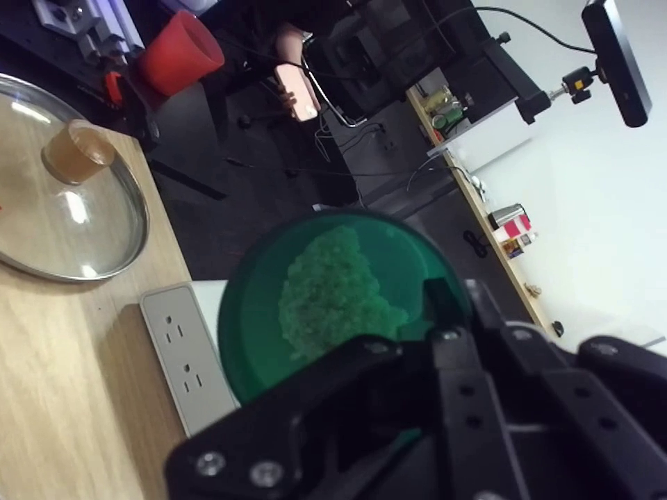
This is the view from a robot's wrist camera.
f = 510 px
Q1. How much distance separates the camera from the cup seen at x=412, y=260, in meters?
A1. Maybe 0.173 m.

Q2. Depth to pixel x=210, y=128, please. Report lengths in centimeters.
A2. It's about 72.4 cm away.

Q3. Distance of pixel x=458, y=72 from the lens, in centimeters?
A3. Roughly 318.2 cm.

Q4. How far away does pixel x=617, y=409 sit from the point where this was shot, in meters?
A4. Approximately 0.090 m.

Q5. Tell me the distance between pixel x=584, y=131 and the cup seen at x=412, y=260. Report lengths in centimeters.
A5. approx 350.4 cm

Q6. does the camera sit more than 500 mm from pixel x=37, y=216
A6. No.

